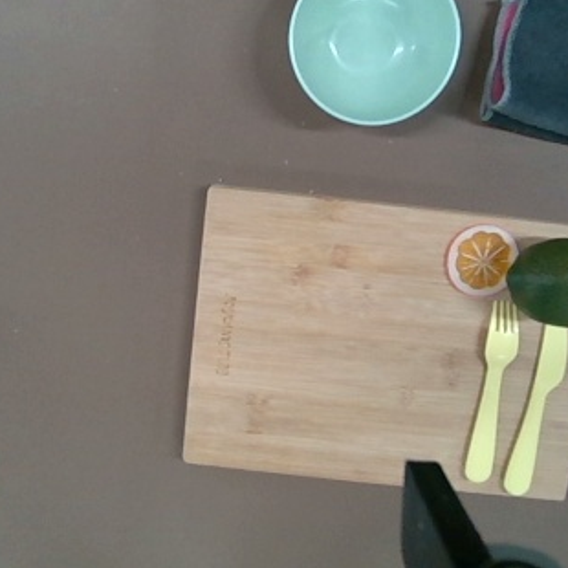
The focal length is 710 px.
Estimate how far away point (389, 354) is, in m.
0.575
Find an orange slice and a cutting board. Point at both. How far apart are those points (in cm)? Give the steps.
Orange slice: pixel (482, 253), depth ≈ 55.4 cm
Cutting board: pixel (339, 363), depth ≈ 57.7 cm
Difference in the image plane ≈ 14.2 cm
Depth difference = 57.7 - 55.4 = 2.3 cm
Straight-line distance = √(difference in the image plane² + depth difference²) = √(14.2² + 2.3²) = 14.4 cm
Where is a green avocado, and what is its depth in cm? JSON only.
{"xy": [567, 281], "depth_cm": 50.2}
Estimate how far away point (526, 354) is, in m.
0.571
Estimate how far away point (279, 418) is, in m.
0.587
